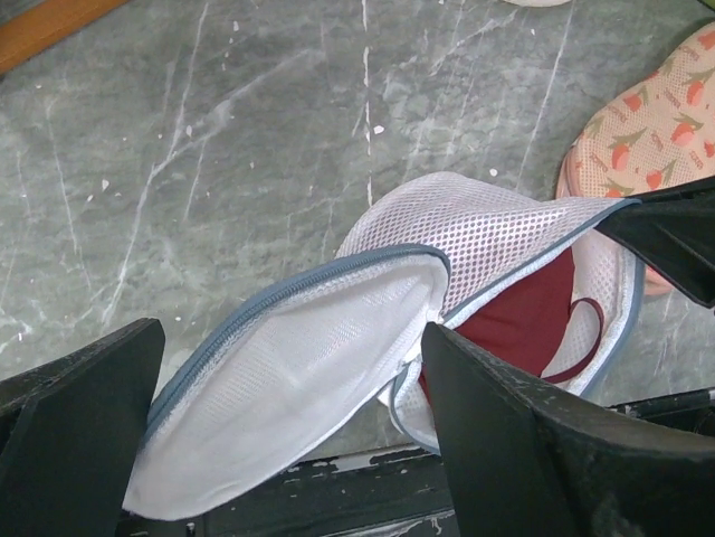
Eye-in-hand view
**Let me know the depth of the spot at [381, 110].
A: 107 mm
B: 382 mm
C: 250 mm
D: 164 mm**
B

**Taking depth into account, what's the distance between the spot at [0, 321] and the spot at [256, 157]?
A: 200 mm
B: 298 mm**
A

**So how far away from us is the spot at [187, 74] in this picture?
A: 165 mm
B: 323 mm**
B

